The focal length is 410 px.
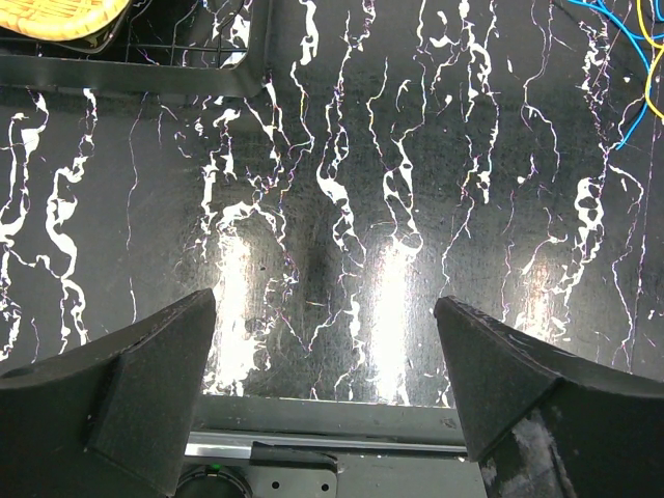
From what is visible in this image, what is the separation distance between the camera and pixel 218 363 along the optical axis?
0.330m

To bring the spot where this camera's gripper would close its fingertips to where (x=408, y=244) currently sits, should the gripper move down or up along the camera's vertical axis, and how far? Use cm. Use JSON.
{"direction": "up", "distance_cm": 2.6}

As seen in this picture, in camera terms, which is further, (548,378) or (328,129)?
(328,129)

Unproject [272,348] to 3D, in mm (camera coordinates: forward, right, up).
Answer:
(331, -50, -78)

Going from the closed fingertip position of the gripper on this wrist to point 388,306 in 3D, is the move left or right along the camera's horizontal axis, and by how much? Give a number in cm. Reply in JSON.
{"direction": "right", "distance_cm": 4.7}

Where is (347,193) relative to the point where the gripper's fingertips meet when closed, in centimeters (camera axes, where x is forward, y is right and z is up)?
(18.2, 1.3, 6.8)

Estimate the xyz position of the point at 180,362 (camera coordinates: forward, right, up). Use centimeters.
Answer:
(11.0, -4.2, -3.0)

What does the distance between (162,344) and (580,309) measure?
352 millimetres

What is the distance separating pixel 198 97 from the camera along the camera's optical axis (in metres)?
0.324

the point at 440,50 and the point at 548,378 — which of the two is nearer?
the point at 548,378

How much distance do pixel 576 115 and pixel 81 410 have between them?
394 mm

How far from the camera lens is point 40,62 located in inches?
10.60

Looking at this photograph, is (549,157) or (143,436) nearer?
(143,436)

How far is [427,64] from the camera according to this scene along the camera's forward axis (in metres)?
0.332

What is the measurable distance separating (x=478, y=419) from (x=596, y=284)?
29.6cm

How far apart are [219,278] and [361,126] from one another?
0.170m

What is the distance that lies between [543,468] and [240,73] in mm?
269

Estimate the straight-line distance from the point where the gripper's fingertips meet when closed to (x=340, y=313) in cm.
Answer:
18.7

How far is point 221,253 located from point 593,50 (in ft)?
1.166

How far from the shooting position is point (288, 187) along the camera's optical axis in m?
0.329

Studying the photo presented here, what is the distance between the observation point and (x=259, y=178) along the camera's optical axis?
12.91 inches

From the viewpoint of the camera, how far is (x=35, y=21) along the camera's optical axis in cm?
27.0

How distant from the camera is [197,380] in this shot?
5.02 inches

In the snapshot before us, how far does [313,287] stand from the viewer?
1.089ft

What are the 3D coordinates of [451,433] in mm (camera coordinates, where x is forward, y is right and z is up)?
(343, 101, -154)
